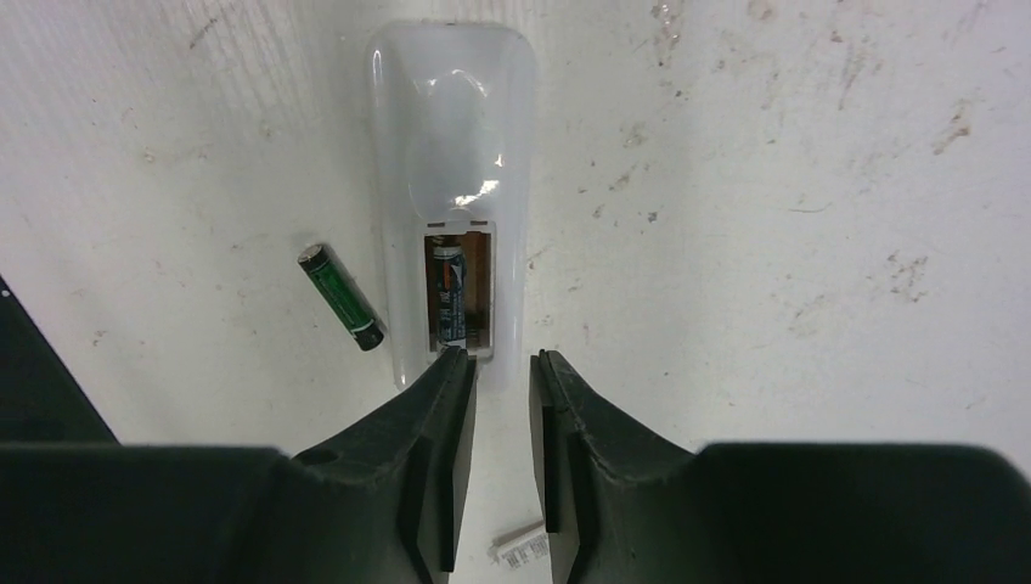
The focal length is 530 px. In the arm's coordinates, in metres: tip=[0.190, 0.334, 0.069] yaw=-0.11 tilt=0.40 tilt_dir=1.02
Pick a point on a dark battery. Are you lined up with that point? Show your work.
Dark battery: at (449, 256)
Where the gripper would land: (482, 292)
Gap right in the image ≈ -0.011 m
Gap up in the image ≈ 0.014 m
Image right, in the arm's axes = (cos(yaw), sin(yaw)) = (cos(-0.11), sin(-0.11)) = (0.994, -0.110)
Image up, in the arm's axes = (-sin(yaw), cos(yaw)) = (0.110, 0.994)
Move = gap right × image right + gap up × image up = -0.011 × (0.994, -0.110) + 0.014 × (0.110, 0.994) = (-0.009, 0.015) m
New position = tip + move = (0.190, 0.334) + (-0.009, 0.015) = (0.181, 0.349) m
Distance to move = √((-0.009)² + 0.015²) = 0.017 m
Lined up (within 0.02 m)? 0.017 < 0.02, so yes
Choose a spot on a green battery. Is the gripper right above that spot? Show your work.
Green battery: at (320, 268)
Where the gripper would land: (482, 292)
Gap right in the image ≈ -0.054 m
Gap up in the image ≈ 0.007 m
Image right, in the arm's axes = (cos(yaw), sin(yaw)) = (cos(-0.11), sin(-0.11)) = (0.994, -0.110)
Image up, in the arm's axes = (-sin(yaw), cos(yaw)) = (0.110, 0.994)
Move = gap right × image right + gap up × image up = -0.054 × (0.994, -0.110) + 0.007 × (0.110, 0.994) = (-0.053, 0.013) m
New position = tip + move = (0.190, 0.334) + (-0.053, 0.013) = (0.137, 0.347) m
Distance to move = √((-0.053)² + 0.013²) = 0.055 m
Lined up (within 0.02 m)? 0.055 ≥ 0.02, so no
